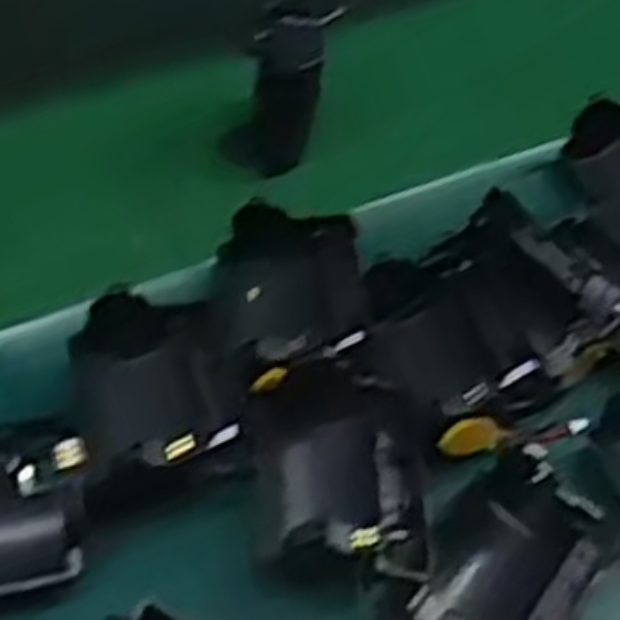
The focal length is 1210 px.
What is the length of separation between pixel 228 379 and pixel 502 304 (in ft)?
0.346

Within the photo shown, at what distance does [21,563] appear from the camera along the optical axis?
373 millimetres

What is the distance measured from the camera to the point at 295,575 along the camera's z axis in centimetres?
39.7

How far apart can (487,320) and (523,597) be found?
3.91 inches

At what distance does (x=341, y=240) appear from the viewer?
1.516ft

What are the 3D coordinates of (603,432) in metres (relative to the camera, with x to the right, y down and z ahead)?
(0.103, 0.042, 0.429)

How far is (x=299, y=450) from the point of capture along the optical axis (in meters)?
0.414

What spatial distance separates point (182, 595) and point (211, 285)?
0.114 metres

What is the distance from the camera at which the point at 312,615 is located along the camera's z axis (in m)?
0.390

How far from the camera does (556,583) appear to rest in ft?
1.283

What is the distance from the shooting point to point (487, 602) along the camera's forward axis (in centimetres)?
39.5

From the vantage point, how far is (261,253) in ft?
1.504

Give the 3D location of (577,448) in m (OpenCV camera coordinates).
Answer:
(0.095, 0.049, 0.434)

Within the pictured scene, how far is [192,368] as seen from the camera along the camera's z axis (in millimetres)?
427

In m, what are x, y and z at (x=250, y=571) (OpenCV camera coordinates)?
(-0.019, 0.083, 0.401)

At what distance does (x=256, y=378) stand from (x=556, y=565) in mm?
116
